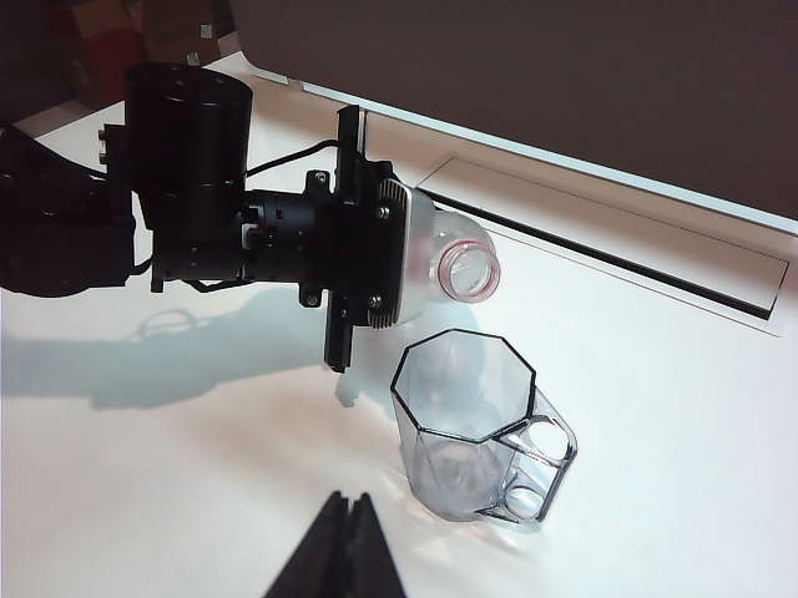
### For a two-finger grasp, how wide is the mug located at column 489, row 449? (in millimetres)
91 mm

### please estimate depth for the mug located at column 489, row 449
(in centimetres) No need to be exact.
30 cm

